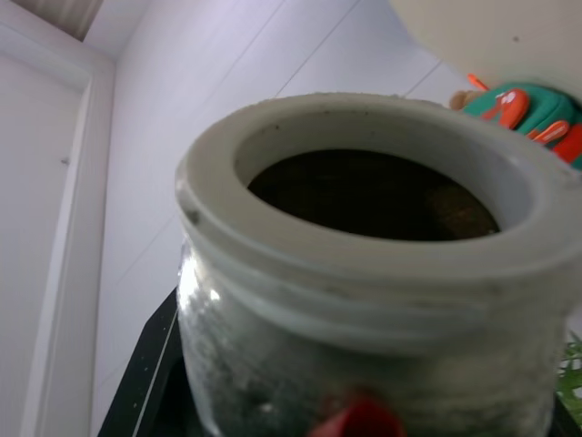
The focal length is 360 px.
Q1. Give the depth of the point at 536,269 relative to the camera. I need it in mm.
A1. It's roughly 46 mm from the lens.

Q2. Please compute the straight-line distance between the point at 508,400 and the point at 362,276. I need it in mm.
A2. That's roughly 35 mm.

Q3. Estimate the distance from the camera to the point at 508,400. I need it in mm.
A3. I'd estimate 55 mm.

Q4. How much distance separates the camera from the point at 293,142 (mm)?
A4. It's 65 mm away.

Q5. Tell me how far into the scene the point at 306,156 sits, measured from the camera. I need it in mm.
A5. Looks like 68 mm.

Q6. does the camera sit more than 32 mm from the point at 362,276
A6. yes

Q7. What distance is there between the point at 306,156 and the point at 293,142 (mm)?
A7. Close to 4 mm.

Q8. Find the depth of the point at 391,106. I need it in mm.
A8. It's about 63 mm away.

